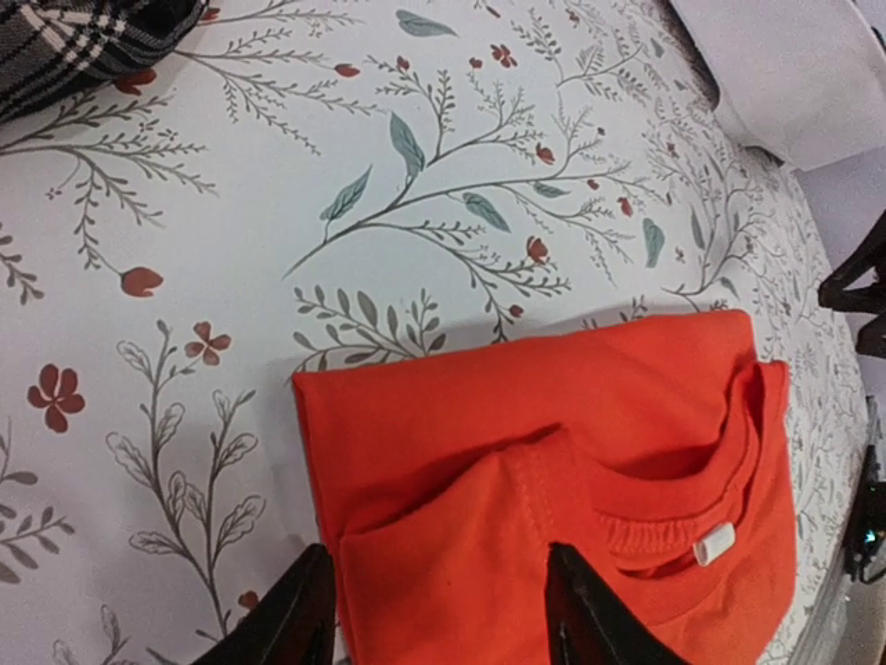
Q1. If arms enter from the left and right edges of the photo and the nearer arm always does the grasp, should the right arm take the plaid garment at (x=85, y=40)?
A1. No.

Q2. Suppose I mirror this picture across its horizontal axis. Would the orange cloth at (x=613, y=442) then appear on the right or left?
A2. Right.

